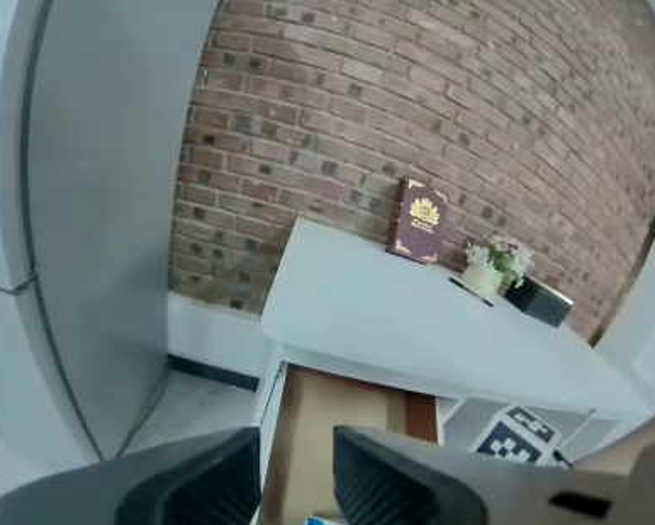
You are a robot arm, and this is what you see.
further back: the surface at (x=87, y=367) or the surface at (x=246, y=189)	the surface at (x=246, y=189)
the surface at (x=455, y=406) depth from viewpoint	364 mm
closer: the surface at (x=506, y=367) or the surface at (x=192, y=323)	the surface at (x=506, y=367)
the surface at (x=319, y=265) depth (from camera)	447 mm
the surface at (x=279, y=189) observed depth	758 mm
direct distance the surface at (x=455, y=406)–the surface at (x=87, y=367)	725 mm
